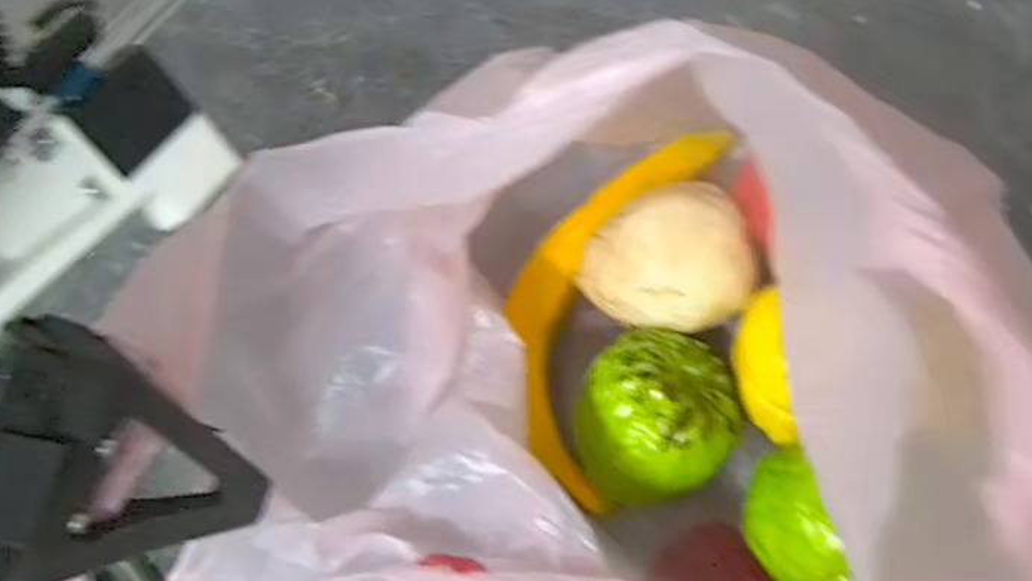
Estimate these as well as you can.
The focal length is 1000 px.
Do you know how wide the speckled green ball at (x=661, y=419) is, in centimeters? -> 7.1
